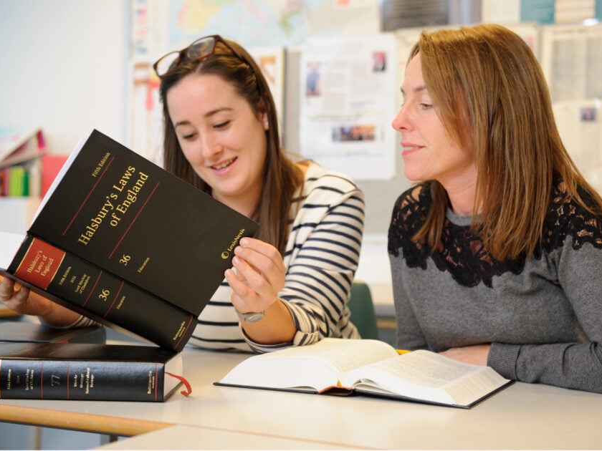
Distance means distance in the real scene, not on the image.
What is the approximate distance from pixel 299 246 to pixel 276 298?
0.97 ft

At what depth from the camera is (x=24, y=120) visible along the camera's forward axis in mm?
3056

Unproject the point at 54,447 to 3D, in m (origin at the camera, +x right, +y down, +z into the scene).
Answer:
(-0.71, 0.64, 2.05)

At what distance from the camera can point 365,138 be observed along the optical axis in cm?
255

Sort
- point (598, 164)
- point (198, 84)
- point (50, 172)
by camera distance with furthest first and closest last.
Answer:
point (50, 172) → point (598, 164) → point (198, 84)

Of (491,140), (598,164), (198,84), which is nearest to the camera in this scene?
(491,140)

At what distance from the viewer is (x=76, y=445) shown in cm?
203

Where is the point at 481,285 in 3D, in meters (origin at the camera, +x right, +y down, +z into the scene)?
(0.29, 0.10, 1.13)

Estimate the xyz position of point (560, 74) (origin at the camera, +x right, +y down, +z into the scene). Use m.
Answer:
(0.84, -0.49, 2.30)

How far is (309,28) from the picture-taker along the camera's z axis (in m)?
2.63

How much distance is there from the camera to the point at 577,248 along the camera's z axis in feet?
3.32

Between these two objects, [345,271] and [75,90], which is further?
[75,90]

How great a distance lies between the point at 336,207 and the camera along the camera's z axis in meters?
1.33

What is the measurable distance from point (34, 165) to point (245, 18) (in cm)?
104

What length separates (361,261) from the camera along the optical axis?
255 centimetres

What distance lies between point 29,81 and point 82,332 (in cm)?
223

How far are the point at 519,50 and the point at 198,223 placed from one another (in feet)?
2.04

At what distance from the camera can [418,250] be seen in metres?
1.24

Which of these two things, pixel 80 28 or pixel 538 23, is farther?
pixel 80 28

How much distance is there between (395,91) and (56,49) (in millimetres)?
1490

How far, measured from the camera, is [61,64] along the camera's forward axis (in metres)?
3.01
